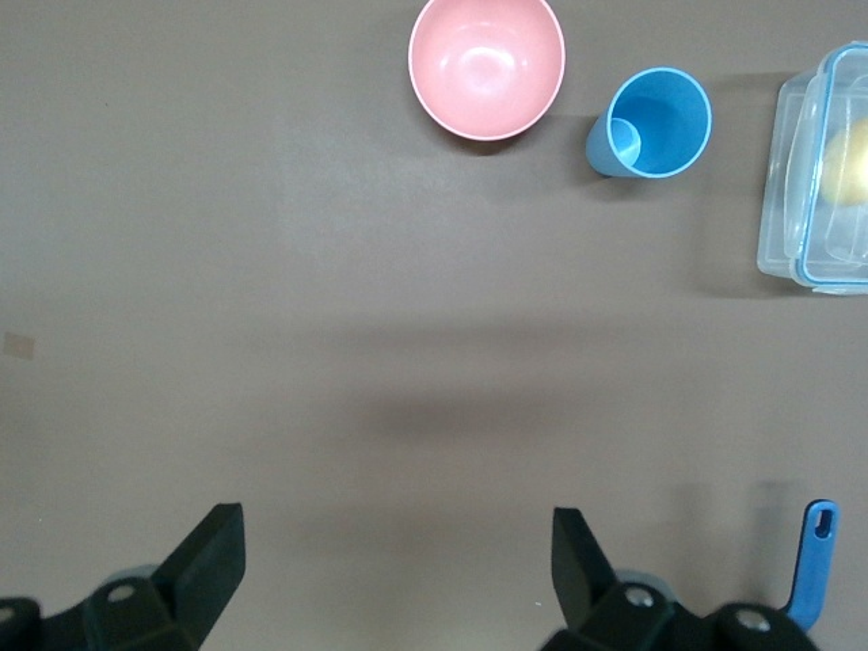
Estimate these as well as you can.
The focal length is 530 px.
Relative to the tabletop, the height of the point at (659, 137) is 37 millimeters.
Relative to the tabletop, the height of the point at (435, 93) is 24 millimeters.
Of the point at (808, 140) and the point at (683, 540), the point at (683, 540) is lower.
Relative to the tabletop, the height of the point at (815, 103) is 64 millimeters.
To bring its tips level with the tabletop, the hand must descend 381 millimeters.
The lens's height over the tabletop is 533 millimeters.
